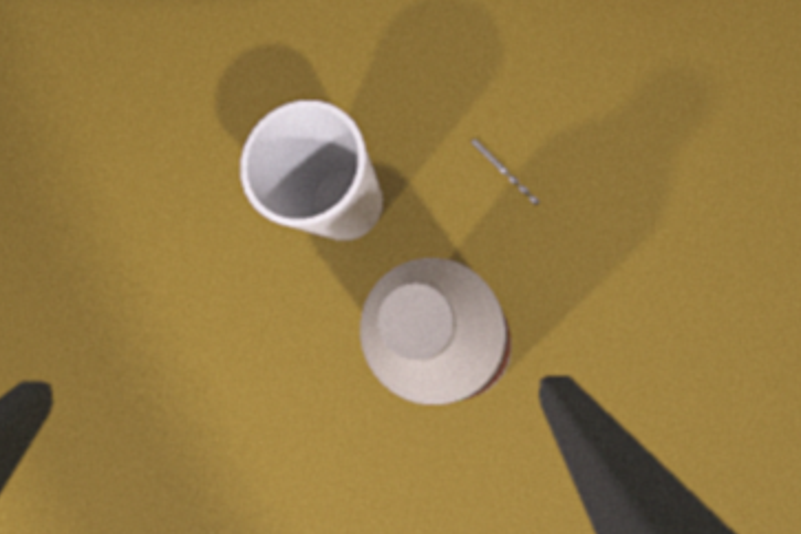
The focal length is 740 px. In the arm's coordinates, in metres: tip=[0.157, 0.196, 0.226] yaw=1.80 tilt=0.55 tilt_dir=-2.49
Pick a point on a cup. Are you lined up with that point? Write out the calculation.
Cup: pixel (312, 171)
Spot straight below the gripper: (432, 387)
Error right in the image ≈ -0.081 m
Error up in the image ≈ 0.130 m
Image right, in the arm's axes = (cos(yaw), sin(yaw)) = (cos(1.80), sin(1.80)) = (-0.227, 0.974)
Image up, in the arm's axes = (-sin(yaw), cos(yaw)) = (-0.974, -0.227)
Move = error right × image right + error up × image up = -0.081 × (-0.227, 0.974) + 0.130 × (-0.974, -0.227) = (-0.108, -0.108) m
Goal = tip + move = (0.157, 0.196) + (-0.108, -0.108) = (0.049, 0.088) m
Distance to move = √((-0.108)² + (-0.108)²) = 0.153 m
Lined up (within 0.02 m)? 0.153 ≥ 0.02, so no
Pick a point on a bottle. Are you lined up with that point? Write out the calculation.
Bottle: pixel (431, 332)
Spot straight below the gripper: (432, 387)
Error right in the image ≈ 0.005 m
Error up in the image ≈ 0.021 m
Image right, in the arm's axes = (cos(yaw), sin(yaw)) = (cos(1.80), sin(1.80)) = (-0.227, 0.974)
Image up, in the arm's axes = (-sin(yaw), cos(yaw)) = (-0.974, -0.227)
Move = error right × image right + error up × image up = 0.005 × (-0.227, 0.974) + 0.021 × (-0.974, -0.227) = (-0.022, 0.000) m
Goal = tip + move = (0.157, 0.196) + (-0.022, 0.000) = (0.135, 0.196) m
Distance to move = √((-0.022)² + 0.000²) = 0.022 m
Lined up (within 0.02 m)? 0.022 ≥ 0.02, so no
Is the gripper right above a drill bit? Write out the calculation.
Drill bit: pixel (504, 171)
Spot straight below the gripper: (432, 387)
Error right in the image ≈ 0.034 m
Error up in the image ≈ 0.125 m
Image right, in the arm's axes = (cos(yaw), sin(yaw)) = (cos(1.80), sin(1.80)) = (-0.227, 0.974)
Image up, in the arm's axes = (-sin(yaw), cos(yaw)) = (-0.974, -0.227)
Move = error right × image right + error up × image up = 0.034 × (-0.227, 0.974) + 0.125 × (-0.974, -0.227) = (-0.129, 0.005) m
Goal = tip + move = (0.157, 0.196) + (-0.129, 0.005) = (0.028, 0.201) m
Distance to move = √((-0.129)² + 0.005²) = 0.129 m
Lined up (within 0.02 m)? 0.129 ≥ 0.02, so no
